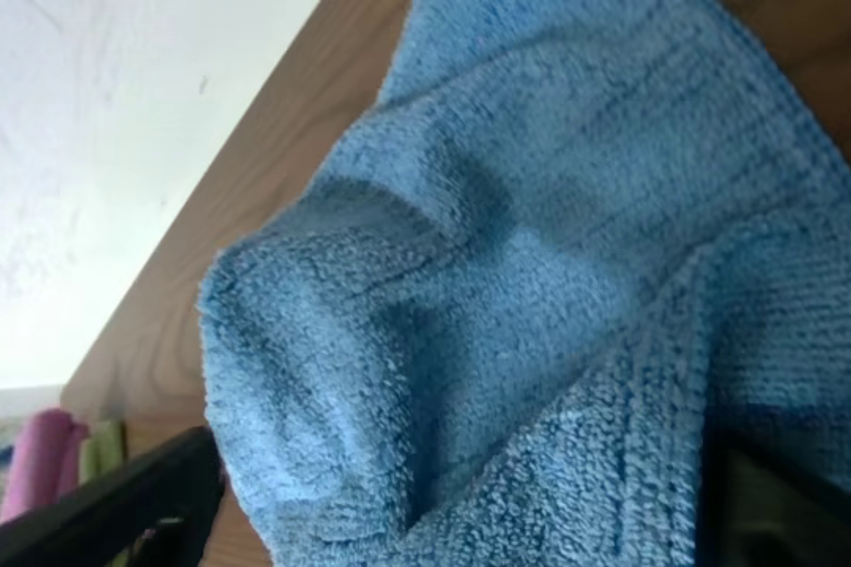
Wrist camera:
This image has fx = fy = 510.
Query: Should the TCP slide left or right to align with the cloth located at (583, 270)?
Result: Right, judging by the image.
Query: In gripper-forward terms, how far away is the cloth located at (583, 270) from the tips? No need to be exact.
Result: Around 4 cm forward.
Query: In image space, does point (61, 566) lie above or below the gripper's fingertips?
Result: Point (61, 566) appears below the gripper's fingertips in the picture.
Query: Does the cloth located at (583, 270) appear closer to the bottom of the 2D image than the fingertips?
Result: No.
